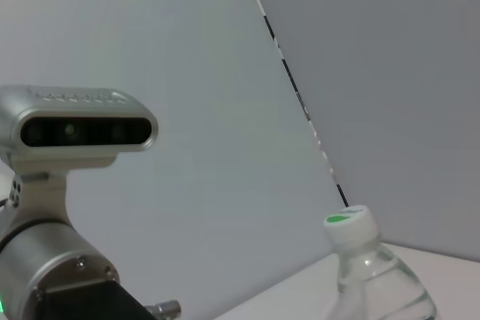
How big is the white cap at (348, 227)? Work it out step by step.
Real span ~ 3.0 cm
Edge pixels: (329, 236), (373, 217)
Span in the image = sqrt((373 - 329)**2 + (236 - 217)**2) = 48 px
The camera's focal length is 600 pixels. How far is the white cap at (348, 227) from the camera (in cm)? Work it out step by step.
Distance from the camera = focal length * real span / span in the image = 600 * 3.0 / 48 = 37.5 cm
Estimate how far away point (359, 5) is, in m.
0.663
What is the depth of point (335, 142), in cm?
83.2
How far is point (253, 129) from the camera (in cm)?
84.4
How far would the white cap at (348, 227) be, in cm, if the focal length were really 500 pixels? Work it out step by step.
Distance from the camera = focal length * real span / span in the image = 500 * 3.0 / 48 = 31.2 cm
